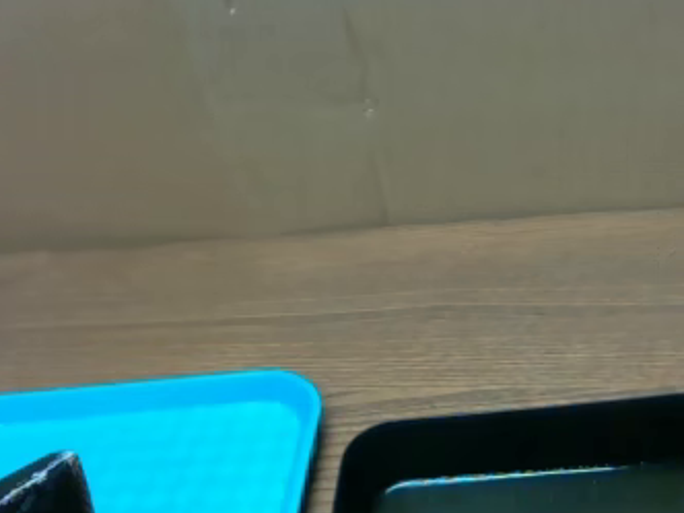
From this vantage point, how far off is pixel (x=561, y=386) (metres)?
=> 0.388
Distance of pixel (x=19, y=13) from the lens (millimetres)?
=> 649
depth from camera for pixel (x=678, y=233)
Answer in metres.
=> 0.523
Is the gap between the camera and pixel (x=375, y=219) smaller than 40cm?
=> No
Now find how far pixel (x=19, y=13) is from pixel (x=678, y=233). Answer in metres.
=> 0.626
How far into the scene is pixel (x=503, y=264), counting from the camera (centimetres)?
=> 53.7
